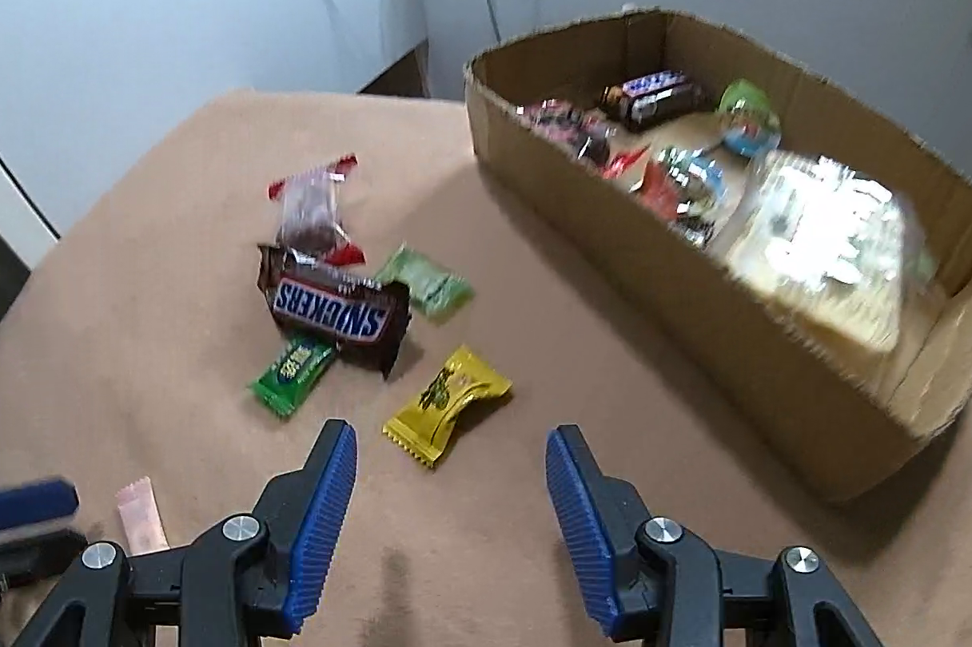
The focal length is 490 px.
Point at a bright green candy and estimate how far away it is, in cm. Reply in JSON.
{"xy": [292, 375], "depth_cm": 20.4}
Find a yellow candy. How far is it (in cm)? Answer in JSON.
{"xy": [448, 405], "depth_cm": 17.8}
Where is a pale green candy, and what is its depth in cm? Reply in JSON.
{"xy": [430, 282], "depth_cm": 22.4}
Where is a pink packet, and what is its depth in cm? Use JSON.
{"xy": [140, 515], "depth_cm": 17.3}
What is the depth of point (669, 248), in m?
0.145
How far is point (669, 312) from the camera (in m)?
0.173
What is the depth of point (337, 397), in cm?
19.9
